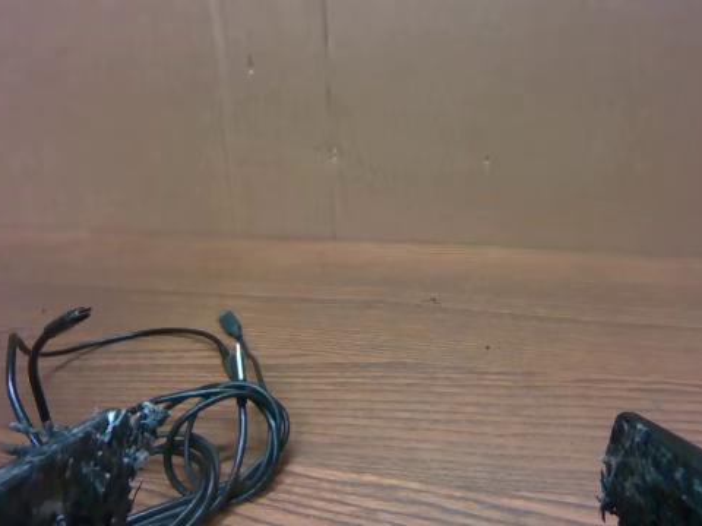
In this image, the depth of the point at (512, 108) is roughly 0.534 m.
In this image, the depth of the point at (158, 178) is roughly 0.680 m.
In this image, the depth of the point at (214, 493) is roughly 0.279 m.
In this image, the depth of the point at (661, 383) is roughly 0.356 m.
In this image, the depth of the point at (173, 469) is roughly 0.304 m.
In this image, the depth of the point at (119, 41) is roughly 0.612 m.
